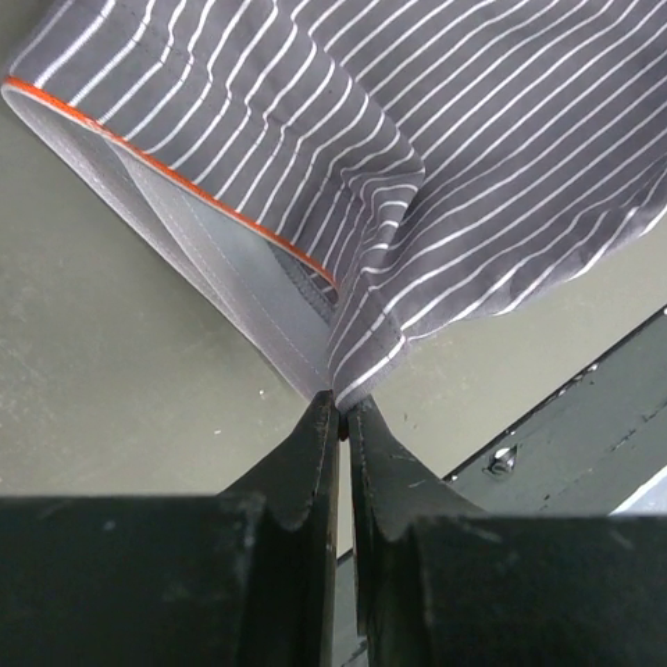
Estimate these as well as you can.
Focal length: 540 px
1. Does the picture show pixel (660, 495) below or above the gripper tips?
below
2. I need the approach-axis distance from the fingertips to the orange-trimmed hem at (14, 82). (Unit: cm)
4
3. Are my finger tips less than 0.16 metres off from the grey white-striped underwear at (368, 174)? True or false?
true
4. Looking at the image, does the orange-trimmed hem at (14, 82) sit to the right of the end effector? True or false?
false
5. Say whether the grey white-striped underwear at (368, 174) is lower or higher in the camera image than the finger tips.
higher
